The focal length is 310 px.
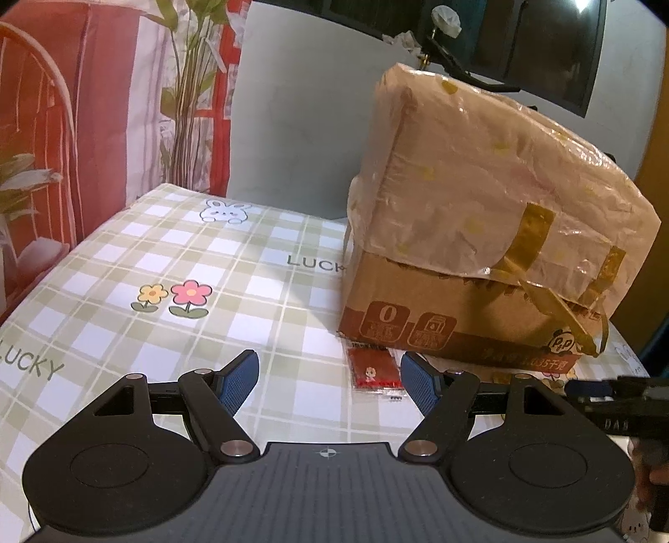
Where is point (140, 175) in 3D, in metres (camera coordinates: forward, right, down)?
(0.446, -0.324, -0.186)

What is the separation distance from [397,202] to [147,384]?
178mm

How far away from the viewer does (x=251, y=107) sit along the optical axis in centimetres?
97.0

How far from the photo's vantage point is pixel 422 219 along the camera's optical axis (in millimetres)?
204

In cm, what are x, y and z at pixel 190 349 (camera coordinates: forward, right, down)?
(23.3, -11.2, 5.4)

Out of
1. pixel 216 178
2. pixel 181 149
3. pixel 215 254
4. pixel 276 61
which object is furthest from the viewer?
pixel 276 61

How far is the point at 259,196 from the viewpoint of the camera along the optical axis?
48.98 inches

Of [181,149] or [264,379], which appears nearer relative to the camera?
[264,379]

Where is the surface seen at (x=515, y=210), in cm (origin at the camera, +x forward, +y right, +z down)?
(18.9, 13.2, -5.1)

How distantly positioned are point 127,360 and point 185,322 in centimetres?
6.5

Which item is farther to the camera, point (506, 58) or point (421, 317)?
point (506, 58)

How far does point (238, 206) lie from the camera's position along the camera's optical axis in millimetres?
463

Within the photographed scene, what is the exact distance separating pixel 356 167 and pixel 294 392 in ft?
4.800

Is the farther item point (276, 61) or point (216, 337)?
point (276, 61)

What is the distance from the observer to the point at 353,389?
0.781 ft

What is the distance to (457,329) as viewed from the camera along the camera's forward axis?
25.8 cm

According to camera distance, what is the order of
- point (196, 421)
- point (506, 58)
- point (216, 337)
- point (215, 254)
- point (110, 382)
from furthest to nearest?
1. point (506, 58)
2. point (215, 254)
3. point (216, 337)
4. point (110, 382)
5. point (196, 421)

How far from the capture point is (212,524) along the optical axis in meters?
0.038

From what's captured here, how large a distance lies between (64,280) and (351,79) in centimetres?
135.0

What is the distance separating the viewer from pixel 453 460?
5.4cm

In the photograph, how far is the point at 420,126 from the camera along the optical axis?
0.169 metres

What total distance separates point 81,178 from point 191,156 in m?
0.312

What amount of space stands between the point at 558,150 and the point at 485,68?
64.99 inches
